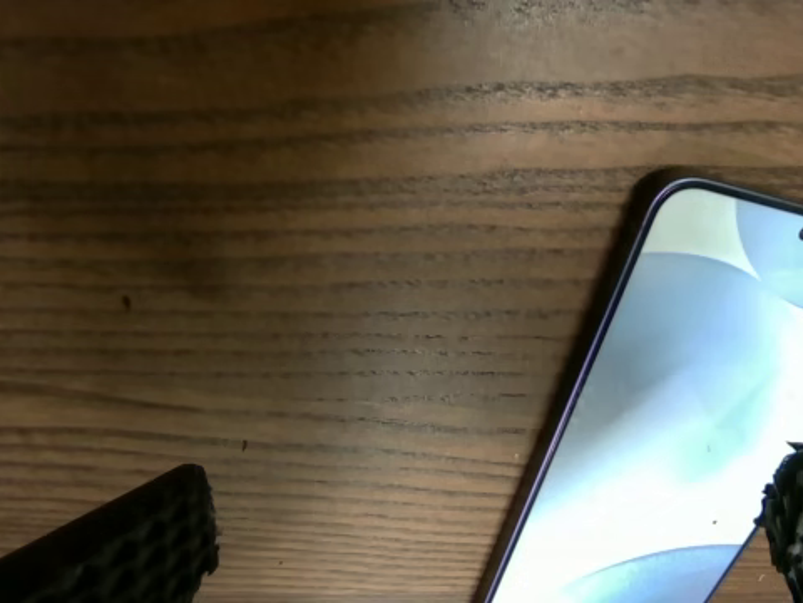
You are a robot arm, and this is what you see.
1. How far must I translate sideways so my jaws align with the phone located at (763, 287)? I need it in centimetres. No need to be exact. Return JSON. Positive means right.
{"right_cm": 7}
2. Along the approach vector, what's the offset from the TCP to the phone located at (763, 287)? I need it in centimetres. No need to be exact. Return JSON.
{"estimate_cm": 4}
